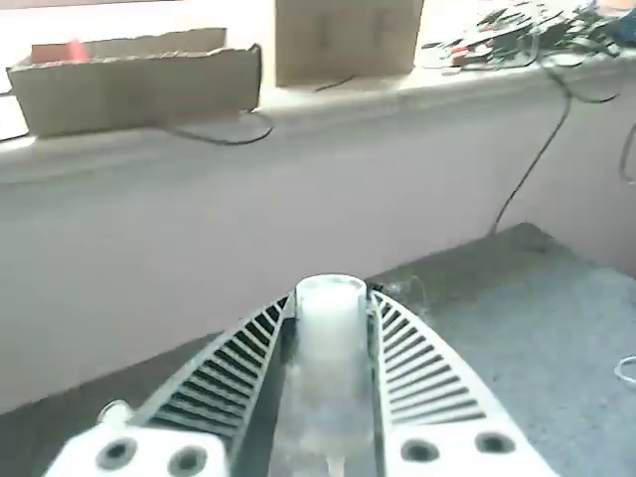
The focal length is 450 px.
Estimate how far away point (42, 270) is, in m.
0.41
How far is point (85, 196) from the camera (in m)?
0.40
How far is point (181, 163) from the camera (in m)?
0.42
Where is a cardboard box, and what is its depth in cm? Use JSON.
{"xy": [169, 79], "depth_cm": 33.9}
